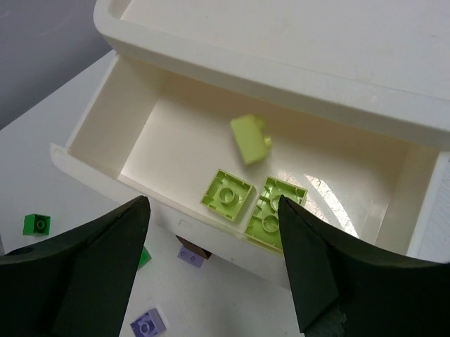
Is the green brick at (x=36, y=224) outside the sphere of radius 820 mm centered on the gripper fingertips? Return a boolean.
False

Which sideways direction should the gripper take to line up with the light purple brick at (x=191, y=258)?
left

